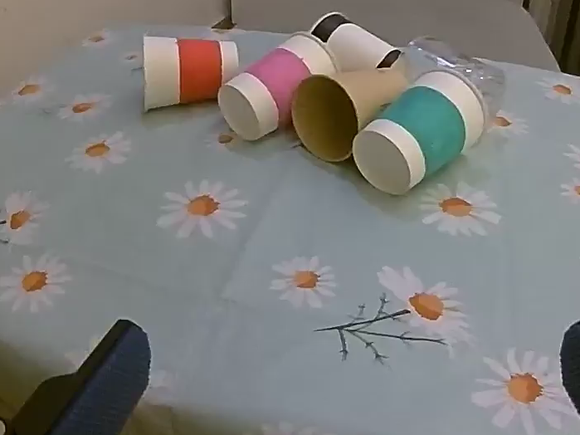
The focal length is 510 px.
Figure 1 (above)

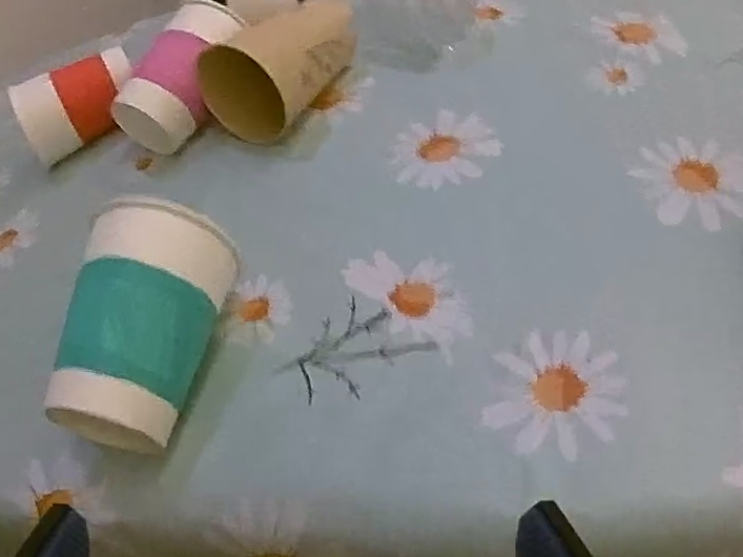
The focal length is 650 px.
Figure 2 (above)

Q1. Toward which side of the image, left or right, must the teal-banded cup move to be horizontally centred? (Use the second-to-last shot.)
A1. left

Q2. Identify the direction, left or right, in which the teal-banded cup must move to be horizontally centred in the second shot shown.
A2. right

